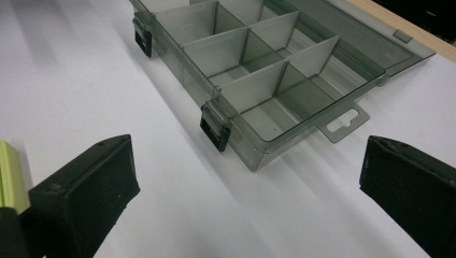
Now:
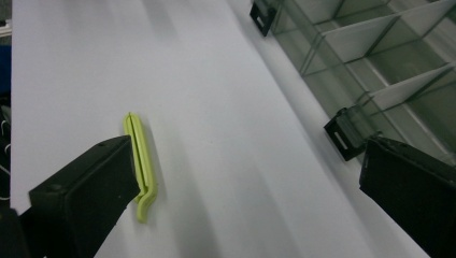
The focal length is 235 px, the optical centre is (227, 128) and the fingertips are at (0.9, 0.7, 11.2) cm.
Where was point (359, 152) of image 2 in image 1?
[224, 140]
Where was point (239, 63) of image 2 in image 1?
[125, 83]
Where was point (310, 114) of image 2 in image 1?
[190, 117]
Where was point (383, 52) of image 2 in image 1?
[255, 60]
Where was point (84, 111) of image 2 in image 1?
out of view
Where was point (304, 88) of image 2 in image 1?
[187, 96]
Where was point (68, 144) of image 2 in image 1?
out of view
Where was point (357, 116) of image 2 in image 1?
[213, 108]
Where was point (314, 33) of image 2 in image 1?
[176, 46]
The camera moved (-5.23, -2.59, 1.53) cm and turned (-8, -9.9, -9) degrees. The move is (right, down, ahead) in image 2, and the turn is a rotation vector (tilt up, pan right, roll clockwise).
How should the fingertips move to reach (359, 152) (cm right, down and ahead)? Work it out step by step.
Same point in image 1: (224, 140)
Lens distortion: small
With the camera's turn undone = (224, 140) rotated by (8, 9.9, 9) degrees = (266, 110)
Disparity in x = 266 − 359 = -93 px
Pixels from centre = 266 − 227 = 39 px
Depth = (focal length × move right − pixels from centre × move ahead) ÷ disparity = (235 × (-5.23) − 39 × 1.53) ÷ (-93) = (-1229.05 − 59.67) ÷ (-93) = -1288.72 ÷ (-93) = 13.9 cm
Right of the camera = (x − centre x) × depth ÷ focal length = (359 − 227) × 13.9 ÷ 235 = 7.8 cm
Down from the camera = (y − centre y) × depth ÷ focal length = (152 − 128) × 13.9 ÷ 235 = 1.4 cm
Offset = (right, down, depth) − fingertips = (7.8, 1.4, 13.9) − (0.9, 0.7, 11.2) = (6.9, 0.7, 2.7) cm
Is that point where the fingertips would close? no
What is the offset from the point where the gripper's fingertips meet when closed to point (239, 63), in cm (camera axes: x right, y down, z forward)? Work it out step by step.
Same point in image 1: (125, 83)
Lens distortion: small
With the camera's turn undone = (125, 83) rotated by (8, 9.9, 9) degrees = (178, 39)
Disparity in x = 178 − 239 = -61 px
Pixels from centre = 178 − 227 = -49 px
Depth = (focal length × move right − pixels from centre × move ahead) ÷ disparity = (235 × (-5.23) − (-49) × 1.53) ÷ (-61) = (-1229.05 − (-74.97)) ÷ (-61) = -1154.08 ÷ (-61) = 18.9 cm
Right of the camera = (x − centre x) × depth ÷ focal length = (239 − 227) × 18.9 ÷ 235 = 1.0 cm
Down from the camera = (y − centre y) × depth ÷ focal length = (63 − 128) × 18.9 ÷ 235 = -5.2 cm
Offset = (right, down, depth) − fingertips = (1.0, -5.2, 18.9) − (0.9, 0.7, 11.2) = (0.1, -5.9, 7.7) cm
Is that point where the fingertips would close? no
